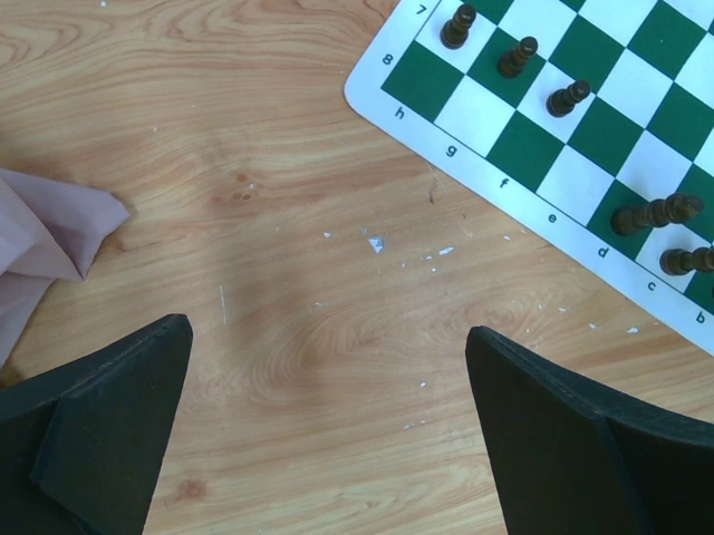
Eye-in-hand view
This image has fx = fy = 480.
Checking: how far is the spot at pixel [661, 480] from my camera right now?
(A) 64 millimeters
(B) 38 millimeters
(A) 64 millimeters
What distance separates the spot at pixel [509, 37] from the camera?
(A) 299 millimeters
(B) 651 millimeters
(A) 299 millimeters
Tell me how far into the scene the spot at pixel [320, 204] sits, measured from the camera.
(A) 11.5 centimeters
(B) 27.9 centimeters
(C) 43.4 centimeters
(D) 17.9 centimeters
(B) 27.9 centimeters
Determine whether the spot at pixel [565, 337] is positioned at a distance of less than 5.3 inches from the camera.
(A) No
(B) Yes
(A) No
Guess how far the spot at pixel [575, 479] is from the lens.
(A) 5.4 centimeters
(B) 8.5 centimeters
(B) 8.5 centimeters
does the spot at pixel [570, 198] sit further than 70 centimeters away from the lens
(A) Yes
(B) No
(B) No
